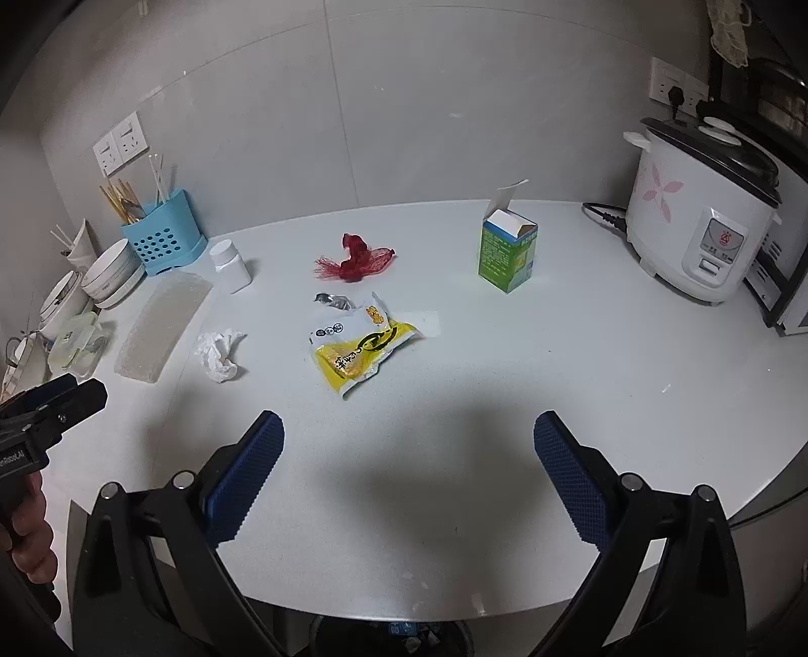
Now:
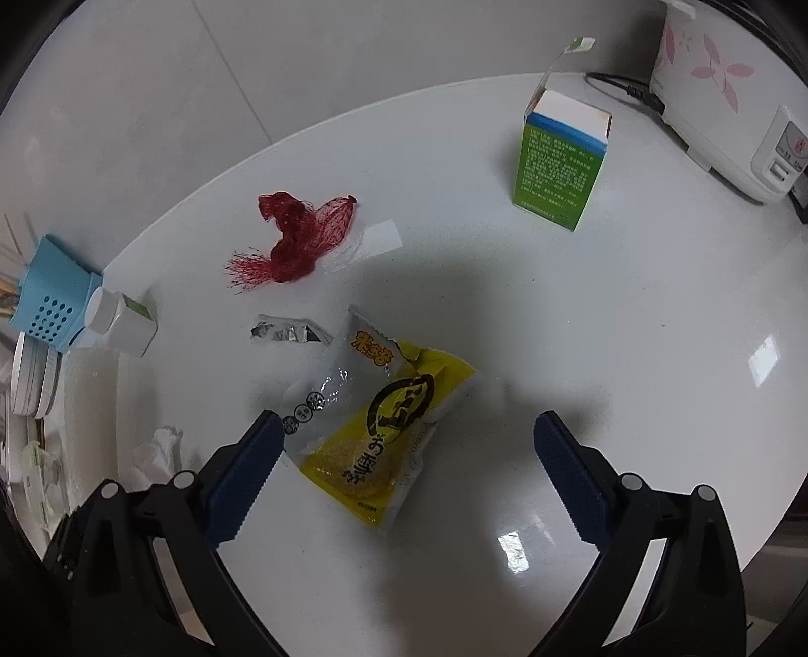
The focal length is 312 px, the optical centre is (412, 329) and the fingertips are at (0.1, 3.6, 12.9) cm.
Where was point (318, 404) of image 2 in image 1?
[338, 329]
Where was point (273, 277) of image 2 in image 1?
[339, 275]
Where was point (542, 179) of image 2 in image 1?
[490, 259]
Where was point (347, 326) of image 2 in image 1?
[367, 302]
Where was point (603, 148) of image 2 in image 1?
[514, 239]
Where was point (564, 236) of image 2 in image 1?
[500, 295]
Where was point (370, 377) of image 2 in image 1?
[368, 326]
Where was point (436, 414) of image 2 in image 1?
[391, 347]
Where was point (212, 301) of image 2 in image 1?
[297, 278]
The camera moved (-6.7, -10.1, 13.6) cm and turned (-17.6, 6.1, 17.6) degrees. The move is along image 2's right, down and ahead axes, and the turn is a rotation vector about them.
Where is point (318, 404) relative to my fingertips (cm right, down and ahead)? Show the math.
Same point in image 1: (338, 329)
Lens distortion: small
Without the rotation = (338, 329) rotated by (17.6, -6.1, -17.6) degrees = (287, 260)
Shift in y = 260 − 404 = -144 px
Pixels from centre = 260 − 329 = -69 px
Depth = (focal length × move down − pixels from centre × move ahead) ÷ shift = (312 × (-10.1) − (-69) × 13.6) ÷ (-144) = (-3151.2 − (-938.4)) ÷ (-144) = -2212.8 ÷ (-144) = 15.4 cm
Right of the camera ≈ -4.8 cm
Down from the camera ≈ 3.9 cm
From the fingertips = (right, down, depth) − fingertips = (-4.8, 3.9, 15.4) − (0.1, 3.6, 12.9) = (-4.9, 0.3, 2.5) cm
If I closed now, would that point be between the fingertips? no
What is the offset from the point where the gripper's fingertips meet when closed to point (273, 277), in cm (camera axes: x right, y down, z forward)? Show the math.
Same point in image 1: (339, 275)
Lens distortion: small
Without the rotation = (339, 275) rotated by (17.6, -6.1, -17.6) degrees = (263, 200)
Shift in y = 200 − 277 = -77 px
Pixels from centre = 200 − 329 = -129 px
Depth = (focal length × move down − pixels from centre × move ahead) ÷ shift = (312 × (-10.1) − (-129) × 13.6) ÷ (-77) = (-3151.2 − (-1754.4)) ÷ (-77) = -1396.8 ÷ (-77) = 18.1 cm
Right of the camera ≈ -8.8 cm
Down from the camera ≈ -3.3 cm
From the fingertips = (right, down, depth) − fingertips = (-8.8, -3.3, 18.1) − (0.1, 3.6, 12.9) = (-8.9, -6.9, 5.2) cm
If I closed now, would that point be between the fingertips? no
